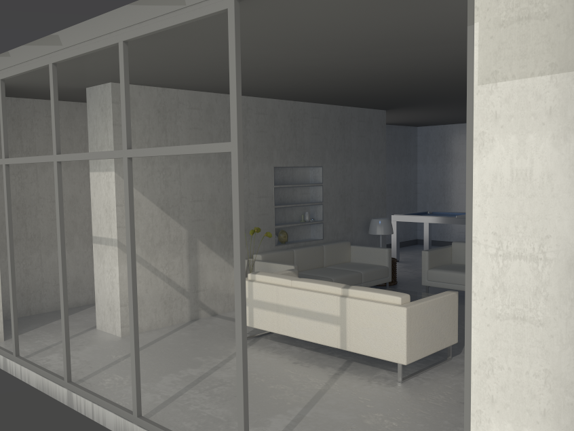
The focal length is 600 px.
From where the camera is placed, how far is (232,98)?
301cm

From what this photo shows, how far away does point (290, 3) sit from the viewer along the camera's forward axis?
126 inches

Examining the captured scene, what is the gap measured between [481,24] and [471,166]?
0.49m

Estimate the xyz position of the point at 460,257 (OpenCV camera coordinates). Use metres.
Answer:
(2.24, 0.55, 7.86)

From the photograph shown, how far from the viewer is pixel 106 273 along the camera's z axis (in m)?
6.05

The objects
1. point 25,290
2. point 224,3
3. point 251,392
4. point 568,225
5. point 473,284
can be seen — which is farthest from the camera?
point 25,290

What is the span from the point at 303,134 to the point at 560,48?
591 centimetres

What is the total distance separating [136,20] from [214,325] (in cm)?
365

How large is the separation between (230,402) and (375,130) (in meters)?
5.64

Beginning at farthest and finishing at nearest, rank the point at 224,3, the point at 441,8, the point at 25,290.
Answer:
the point at 25,290 → the point at 441,8 → the point at 224,3

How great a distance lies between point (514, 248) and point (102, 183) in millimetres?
4724

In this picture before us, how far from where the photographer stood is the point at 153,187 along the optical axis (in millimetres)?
6152

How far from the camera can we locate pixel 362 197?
345 inches

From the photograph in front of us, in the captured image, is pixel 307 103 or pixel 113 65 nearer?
pixel 113 65

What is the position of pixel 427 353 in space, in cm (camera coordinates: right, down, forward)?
(109, 108, 473)

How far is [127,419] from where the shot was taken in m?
3.92

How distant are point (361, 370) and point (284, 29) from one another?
272 centimetres

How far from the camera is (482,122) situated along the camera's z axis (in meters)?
2.12

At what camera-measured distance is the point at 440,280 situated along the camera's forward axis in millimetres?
7401

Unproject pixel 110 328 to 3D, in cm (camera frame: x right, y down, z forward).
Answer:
(-179, 115, 606)

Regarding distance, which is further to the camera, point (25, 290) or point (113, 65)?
point (25, 290)

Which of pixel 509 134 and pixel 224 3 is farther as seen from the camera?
pixel 224 3

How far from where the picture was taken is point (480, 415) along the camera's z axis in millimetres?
2195
